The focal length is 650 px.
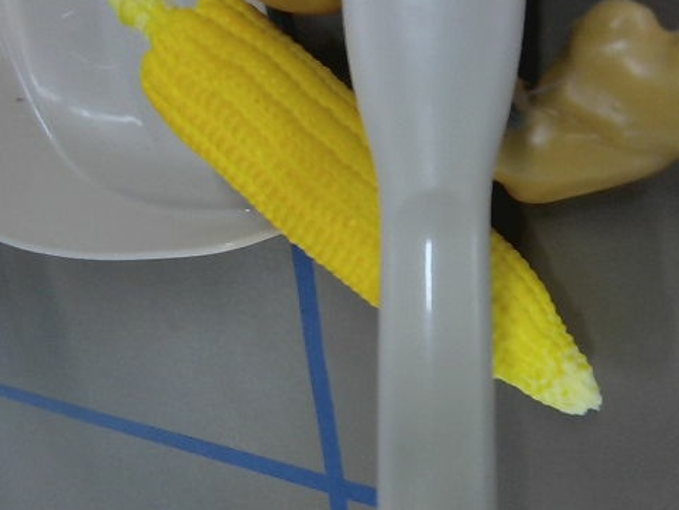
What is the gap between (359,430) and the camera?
0.283m

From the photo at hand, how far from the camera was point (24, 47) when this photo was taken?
31.1 centimetres

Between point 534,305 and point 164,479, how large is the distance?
0.272 meters

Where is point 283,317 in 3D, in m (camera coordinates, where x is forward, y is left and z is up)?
(0.288, 0.025, -0.027)

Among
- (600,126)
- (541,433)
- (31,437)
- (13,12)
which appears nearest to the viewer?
(600,126)

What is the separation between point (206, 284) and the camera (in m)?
0.310

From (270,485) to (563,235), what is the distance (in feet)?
0.663

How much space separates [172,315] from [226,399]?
49 mm

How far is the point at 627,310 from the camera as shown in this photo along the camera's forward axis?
201mm

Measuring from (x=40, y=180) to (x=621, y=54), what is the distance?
0.808 feet

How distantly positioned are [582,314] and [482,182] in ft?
0.303

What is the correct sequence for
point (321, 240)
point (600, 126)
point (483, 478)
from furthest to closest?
point (321, 240), point (600, 126), point (483, 478)

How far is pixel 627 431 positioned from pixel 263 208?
141 mm

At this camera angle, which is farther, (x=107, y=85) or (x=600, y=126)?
(x=107, y=85)

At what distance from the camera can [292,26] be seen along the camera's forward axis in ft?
0.778

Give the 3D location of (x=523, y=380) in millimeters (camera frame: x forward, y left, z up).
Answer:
(192, -55, -37)

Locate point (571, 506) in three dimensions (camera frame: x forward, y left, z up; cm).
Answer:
(23.4, -8.4, -9.2)

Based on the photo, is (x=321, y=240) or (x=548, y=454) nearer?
(x=321, y=240)

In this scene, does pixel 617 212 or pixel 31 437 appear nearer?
pixel 617 212

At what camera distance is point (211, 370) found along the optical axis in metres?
0.327

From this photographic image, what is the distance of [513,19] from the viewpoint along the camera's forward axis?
5.55 inches

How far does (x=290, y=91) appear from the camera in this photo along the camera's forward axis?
0.659 feet

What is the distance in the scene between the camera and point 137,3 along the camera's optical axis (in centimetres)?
22.9
